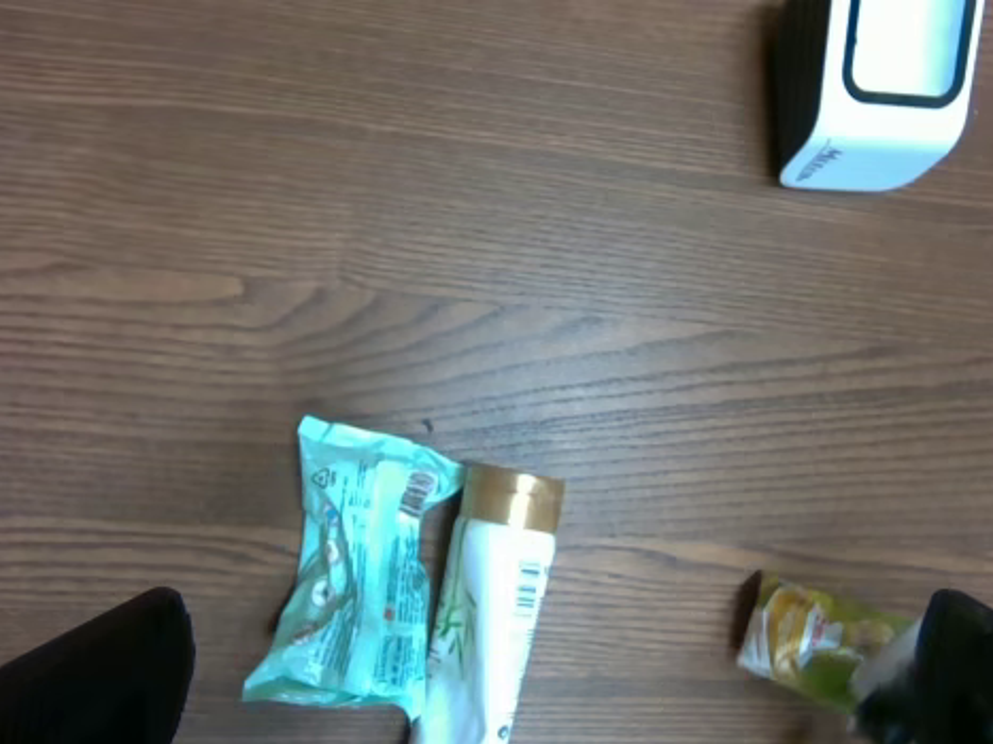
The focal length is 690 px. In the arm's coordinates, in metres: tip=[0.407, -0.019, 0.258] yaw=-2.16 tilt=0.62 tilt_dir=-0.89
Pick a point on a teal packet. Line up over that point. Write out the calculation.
Teal packet: pixel (343, 660)
Going straight down, the gripper lands at: (433, 520)
Gap right in the picture ≈ -0.025 m
Gap up in the picture ≈ -0.001 m
Picture right, in the arm's axes = (cos(yaw), sin(yaw)) = (cos(-2.16), sin(-2.16)) = (-0.556, -0.831)
Picture up, in the arm's axes = (-sin(yaw), cos(yaw)) = (0.831, -0.556)
Move = gap right × picture right + gap up × picture up = -0.025 × (-0.556, -0.831) + (-0.001) × (0.831, -0.556) = (0.013, 0.021) m
Goal = tip + move = (0.407, -0.019) + (0.013, 0.021) = (0.420, 0.002) m
Length of the move = √(0.013² + 0.021²) = 0.025 m
Lined up before moving (within 0.02 m)? 0.025 ≥ 0.02, so no
